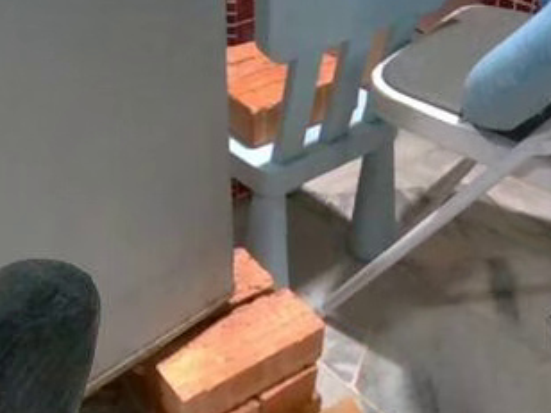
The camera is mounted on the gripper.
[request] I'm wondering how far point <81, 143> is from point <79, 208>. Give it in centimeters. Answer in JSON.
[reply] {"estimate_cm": 6.2}
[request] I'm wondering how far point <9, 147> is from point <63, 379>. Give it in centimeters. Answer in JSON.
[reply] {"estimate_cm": 51.3}
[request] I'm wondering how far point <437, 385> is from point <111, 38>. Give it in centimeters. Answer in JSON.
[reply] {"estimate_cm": 70.8}
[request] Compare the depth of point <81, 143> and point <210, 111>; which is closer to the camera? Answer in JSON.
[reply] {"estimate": "point <81, 143>"}
